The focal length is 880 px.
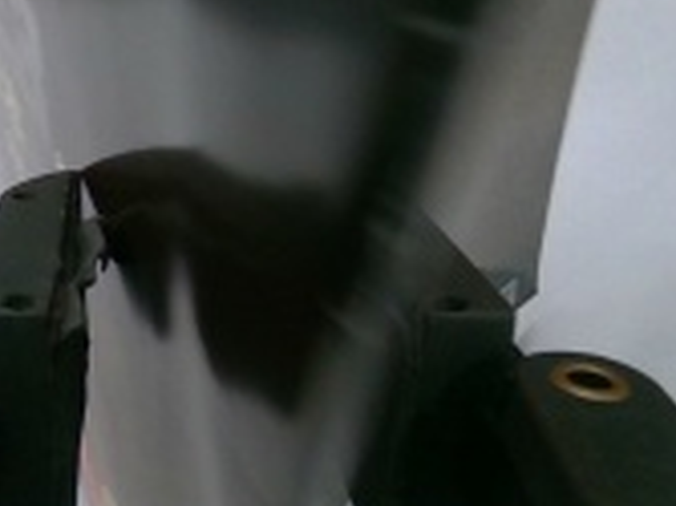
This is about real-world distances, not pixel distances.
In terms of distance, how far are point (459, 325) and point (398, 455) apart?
1.5cm

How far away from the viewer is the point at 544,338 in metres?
0.347

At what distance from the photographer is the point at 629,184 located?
39.7 centimetres

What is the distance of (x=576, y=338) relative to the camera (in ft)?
1.143

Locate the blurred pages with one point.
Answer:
(236, 18)

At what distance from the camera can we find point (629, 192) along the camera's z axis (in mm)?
395

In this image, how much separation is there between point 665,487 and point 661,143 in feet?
1.199

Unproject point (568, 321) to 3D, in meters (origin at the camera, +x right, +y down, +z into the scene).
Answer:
(0.082, 0.026, 0.352)

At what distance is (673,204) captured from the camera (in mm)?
393

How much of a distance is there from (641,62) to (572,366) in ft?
1.282

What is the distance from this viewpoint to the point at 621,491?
0.070 metres

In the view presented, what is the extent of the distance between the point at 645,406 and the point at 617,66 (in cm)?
38.8

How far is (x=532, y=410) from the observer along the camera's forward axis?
7.9 centimetres

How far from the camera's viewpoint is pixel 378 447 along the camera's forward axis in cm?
9.4

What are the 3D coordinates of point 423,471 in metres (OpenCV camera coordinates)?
(0.008, 0.022, 0.091)
